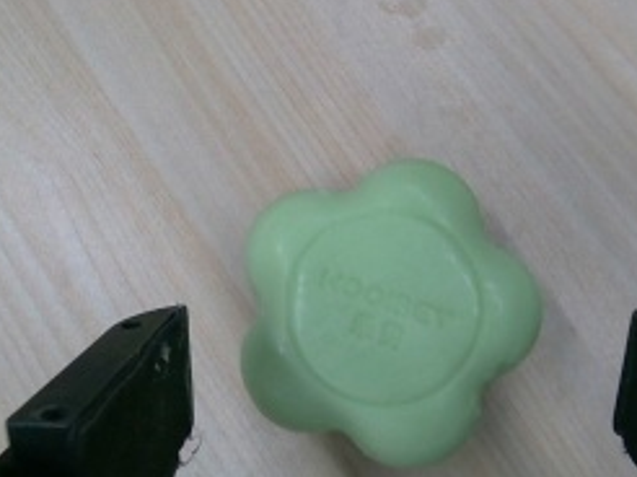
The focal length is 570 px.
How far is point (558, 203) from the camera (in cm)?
14.7
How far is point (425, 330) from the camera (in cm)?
11.0
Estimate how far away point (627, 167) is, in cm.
14.6
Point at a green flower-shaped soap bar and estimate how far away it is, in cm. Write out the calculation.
Position in the image: (400, 304)
Opposite edges: (249, 254), (521, 354)
Size in pixels = sqrt((521 - 249)^2 + (354 - 254)^2) = 290 px
Actual size: about 5.9 cm
Distance from the camera = focal length * actual size / size in pixels = 570 * 5.9 / 290 = 11.6 cm
